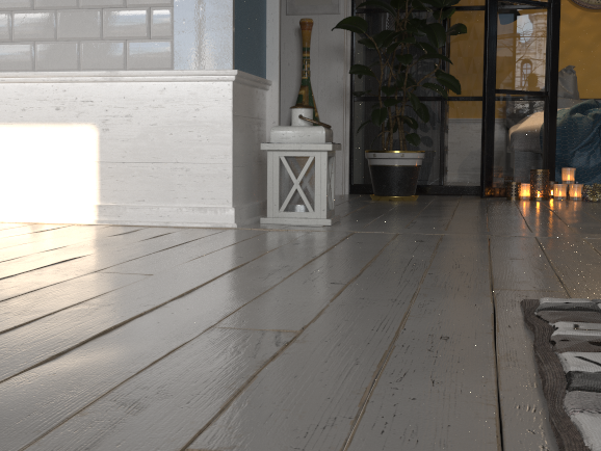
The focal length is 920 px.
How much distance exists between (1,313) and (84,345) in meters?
0.32

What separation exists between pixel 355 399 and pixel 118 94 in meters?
2.66

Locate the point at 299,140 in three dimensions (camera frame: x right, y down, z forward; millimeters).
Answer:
(-2, -336, 3653)

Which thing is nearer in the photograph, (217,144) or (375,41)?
(217,144)

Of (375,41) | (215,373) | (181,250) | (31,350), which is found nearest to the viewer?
(215,373)

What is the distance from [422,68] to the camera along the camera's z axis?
6.07m

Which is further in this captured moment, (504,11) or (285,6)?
(285,6)

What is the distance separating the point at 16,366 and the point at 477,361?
0.65 meters

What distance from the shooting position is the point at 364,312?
5.64 feet

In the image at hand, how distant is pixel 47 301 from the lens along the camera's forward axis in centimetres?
179

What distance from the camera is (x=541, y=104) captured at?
585cm

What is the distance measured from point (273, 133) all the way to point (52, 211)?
3.06 feet

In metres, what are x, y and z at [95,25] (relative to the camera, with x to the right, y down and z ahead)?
(-0.79, -0.77, 3.53)

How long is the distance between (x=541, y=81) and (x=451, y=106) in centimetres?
59

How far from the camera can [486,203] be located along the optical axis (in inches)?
208

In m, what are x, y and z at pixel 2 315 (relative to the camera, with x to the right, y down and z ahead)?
(-0.54, 0.16, 1.64)

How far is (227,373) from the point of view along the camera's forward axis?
1.24m

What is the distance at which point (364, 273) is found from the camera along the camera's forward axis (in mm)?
2259

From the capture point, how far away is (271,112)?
158 inches

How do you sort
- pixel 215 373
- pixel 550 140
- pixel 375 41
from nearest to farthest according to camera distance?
1. pixel 215 373
2. pixel 375 41
3. pixel 550 140

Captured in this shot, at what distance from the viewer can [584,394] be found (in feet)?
3.48

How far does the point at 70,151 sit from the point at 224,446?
285 cm

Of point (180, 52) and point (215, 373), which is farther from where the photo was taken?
point (180, 52)
